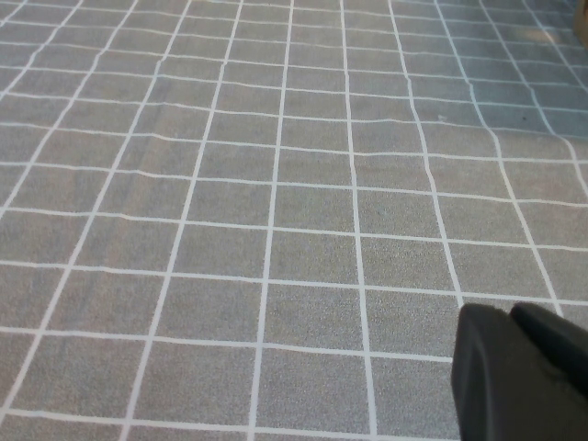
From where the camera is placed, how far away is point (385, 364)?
9.72 inches

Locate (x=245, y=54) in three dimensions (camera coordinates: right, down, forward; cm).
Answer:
(-3.7, -14.7, 46.1)

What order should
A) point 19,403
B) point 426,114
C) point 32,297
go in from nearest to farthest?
point 19,403 → point 32,297 → point 426,114

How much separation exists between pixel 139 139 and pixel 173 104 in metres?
0.048

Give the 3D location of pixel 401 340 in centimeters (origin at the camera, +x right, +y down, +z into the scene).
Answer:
(5.1, 4.9, 25.7)

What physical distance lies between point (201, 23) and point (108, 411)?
379 mm

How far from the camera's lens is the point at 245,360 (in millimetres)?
244

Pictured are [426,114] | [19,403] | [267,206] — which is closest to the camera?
[19,403]

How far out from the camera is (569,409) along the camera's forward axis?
7.7cm

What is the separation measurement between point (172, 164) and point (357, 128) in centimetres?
13.0

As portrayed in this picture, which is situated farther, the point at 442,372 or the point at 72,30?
the point at 72,30

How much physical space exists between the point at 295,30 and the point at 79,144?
0.236 m

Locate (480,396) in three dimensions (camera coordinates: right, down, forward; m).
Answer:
(0.033, 0.028, 0.096)

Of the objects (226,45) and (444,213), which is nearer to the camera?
(444,213)

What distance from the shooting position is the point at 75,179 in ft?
1.078

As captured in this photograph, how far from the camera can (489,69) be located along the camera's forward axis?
46.5 cm

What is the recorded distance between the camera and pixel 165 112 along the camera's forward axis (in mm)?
389

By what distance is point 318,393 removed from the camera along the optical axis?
23.4 centimetres

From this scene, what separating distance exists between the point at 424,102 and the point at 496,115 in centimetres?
5.2

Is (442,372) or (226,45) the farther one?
(226,45)

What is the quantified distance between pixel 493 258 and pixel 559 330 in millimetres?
208

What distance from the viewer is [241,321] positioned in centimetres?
26.0

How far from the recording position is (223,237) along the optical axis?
300 millimetres
